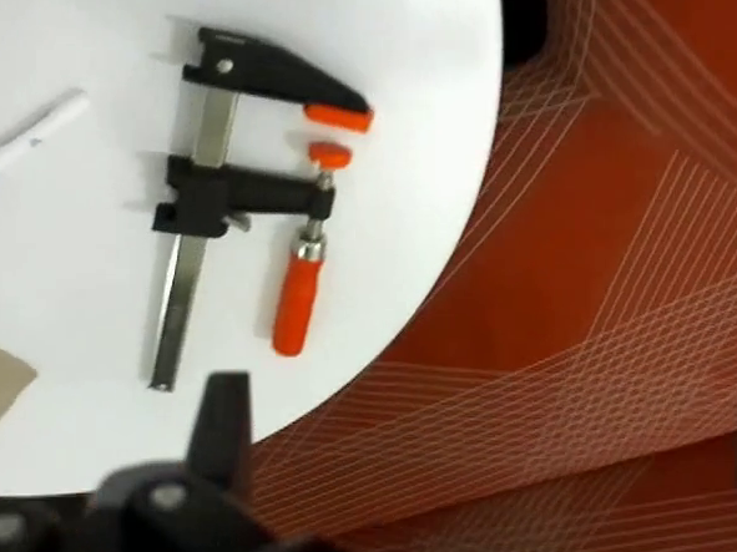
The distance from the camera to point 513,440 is 112.6 centimeters.
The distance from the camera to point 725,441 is 114.3 centimeters.
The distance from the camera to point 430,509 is 118.0 centimeters.
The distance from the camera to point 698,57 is 89.6 centimeters.
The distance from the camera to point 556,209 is 98.1 centimeters.
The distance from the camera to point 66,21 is 48.5 centimeters.
